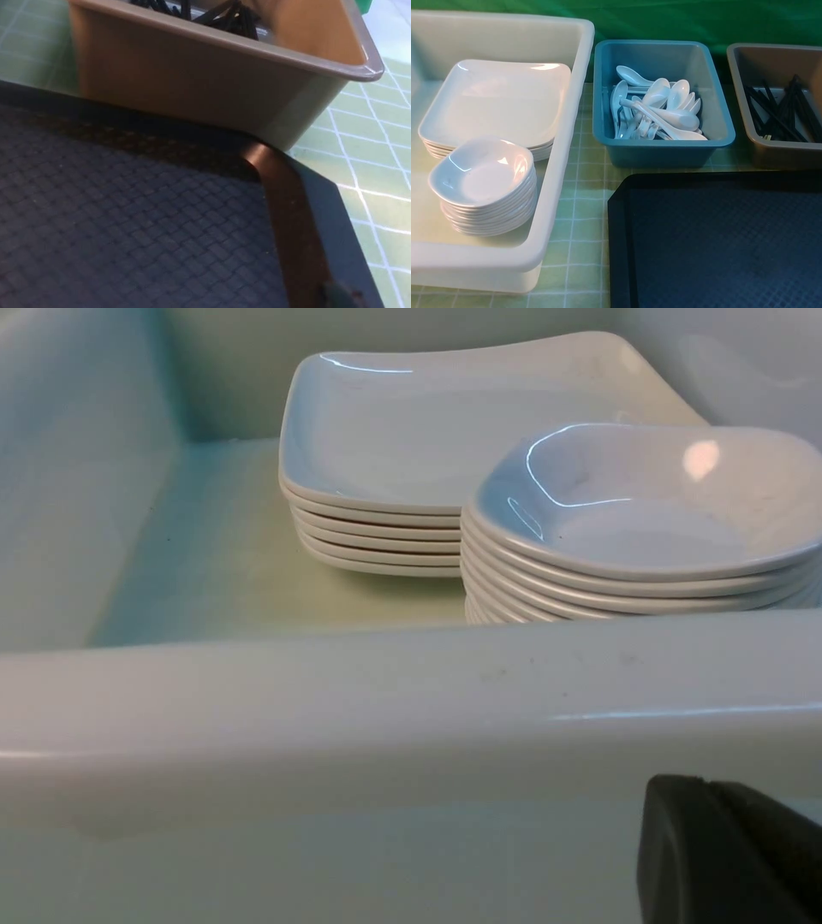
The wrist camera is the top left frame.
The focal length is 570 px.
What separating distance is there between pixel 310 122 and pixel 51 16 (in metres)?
0.258

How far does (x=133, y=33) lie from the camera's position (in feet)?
1.187

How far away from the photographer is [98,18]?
0.359 m

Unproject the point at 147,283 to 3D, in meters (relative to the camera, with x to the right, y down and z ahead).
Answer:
(-0.029, 0.066, 0.287)

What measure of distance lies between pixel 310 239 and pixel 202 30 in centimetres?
14.2

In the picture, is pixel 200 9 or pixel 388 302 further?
pixel 200 9

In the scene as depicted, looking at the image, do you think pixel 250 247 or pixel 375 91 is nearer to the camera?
pixel 250 247

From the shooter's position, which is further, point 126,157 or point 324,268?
point 126,157

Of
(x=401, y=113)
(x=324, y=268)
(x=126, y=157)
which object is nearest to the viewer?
(x=324, y=268)

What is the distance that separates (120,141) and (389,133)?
25.4 centimetres

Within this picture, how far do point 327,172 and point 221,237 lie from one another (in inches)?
5.33

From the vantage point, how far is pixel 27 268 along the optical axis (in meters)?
0.276

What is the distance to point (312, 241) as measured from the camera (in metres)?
0.316

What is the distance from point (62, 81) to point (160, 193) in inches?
5.45

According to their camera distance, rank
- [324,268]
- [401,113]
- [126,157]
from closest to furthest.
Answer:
[324,268]
[126,157]
[401,113]

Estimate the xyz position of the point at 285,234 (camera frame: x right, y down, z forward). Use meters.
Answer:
(0.048, 0.048, 0.338)

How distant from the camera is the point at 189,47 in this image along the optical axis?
1.194ft

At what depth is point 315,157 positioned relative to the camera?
0.442m

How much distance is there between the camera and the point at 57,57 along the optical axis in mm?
456

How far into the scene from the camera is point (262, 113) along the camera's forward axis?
0.401 meters

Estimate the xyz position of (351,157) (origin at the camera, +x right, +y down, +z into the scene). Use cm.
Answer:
(11.6, 0.3, 45.6)

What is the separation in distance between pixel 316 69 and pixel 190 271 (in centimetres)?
15.0

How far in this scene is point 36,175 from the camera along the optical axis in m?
0.331
